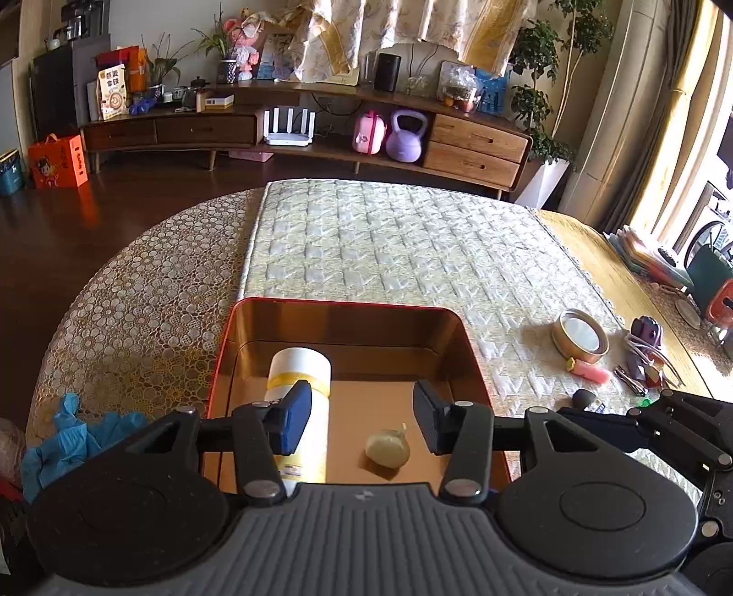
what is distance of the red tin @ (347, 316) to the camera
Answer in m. 0.27 meters
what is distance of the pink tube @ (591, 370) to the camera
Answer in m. 0.31 meters
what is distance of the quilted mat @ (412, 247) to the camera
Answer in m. 0.45 meters
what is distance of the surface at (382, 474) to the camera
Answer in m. 0.23 meters
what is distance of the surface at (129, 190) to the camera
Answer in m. 1.38 meters
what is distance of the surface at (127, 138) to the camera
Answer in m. 1.38 meters
